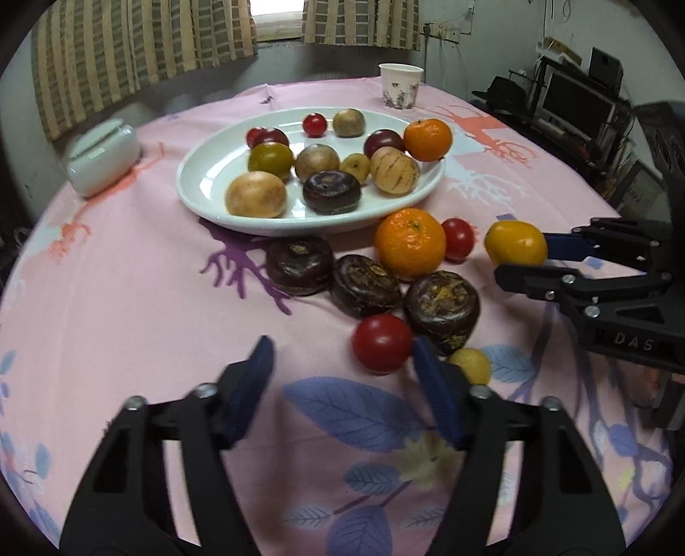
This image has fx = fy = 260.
1. Set the gripper width for the round red tomato at [381, 340]: how wide is it? Round it.
3 centimetres wide.
2. Depth estimate for the small pale yellow fruit at [476, 367], please. Round it.
Looks like 11 centimetres.
3. How far is the orange at [410, 242] from where the picture was taken? Round it.
15 centimetres.
4. Report the depth value at the white oval plate at [212, 164]. Round it.
Depth: 24 centimetres.
